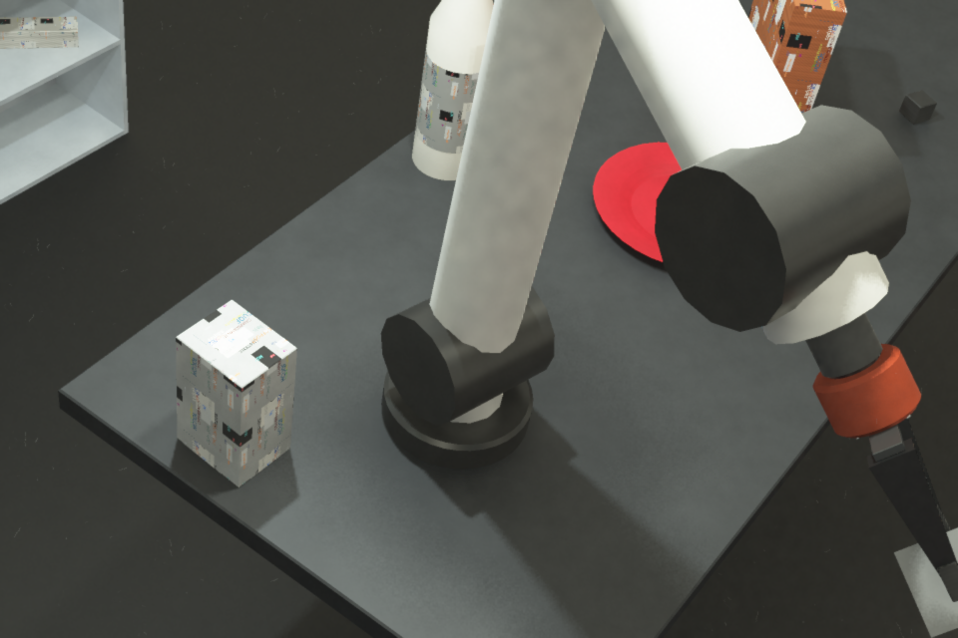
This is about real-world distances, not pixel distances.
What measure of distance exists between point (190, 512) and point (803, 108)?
42.98 inches

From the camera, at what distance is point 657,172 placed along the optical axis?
69.32 inches

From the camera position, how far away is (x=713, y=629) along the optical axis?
7.351ft

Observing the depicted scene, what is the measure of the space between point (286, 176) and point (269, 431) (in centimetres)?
150.5

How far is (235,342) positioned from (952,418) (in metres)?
1.661

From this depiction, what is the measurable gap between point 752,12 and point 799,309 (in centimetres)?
98.9

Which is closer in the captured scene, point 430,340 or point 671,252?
point 671,252

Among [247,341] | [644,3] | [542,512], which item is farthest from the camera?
[542,512]

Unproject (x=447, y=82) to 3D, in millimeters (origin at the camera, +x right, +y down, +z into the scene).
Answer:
(-34, -253, 1615)

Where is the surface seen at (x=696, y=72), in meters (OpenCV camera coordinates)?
(0.136, -0.155, 0.950)

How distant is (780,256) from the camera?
0.895 m

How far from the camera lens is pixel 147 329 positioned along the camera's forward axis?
149.4 cm

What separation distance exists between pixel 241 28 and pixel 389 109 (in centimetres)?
37.9

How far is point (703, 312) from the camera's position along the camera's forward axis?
0.971m

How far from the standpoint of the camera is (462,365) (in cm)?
133.5

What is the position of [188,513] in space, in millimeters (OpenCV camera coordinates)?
(-434, 291, 2259)

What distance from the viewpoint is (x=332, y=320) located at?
1536 millimetres

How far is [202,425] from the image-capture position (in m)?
1.359

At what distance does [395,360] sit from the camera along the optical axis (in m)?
1.397

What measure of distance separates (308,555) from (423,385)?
0.183 meters

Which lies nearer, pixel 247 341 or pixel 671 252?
pixel 671 252

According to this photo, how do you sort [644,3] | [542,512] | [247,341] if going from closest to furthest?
[644,3]
[247,341]
[542,512]
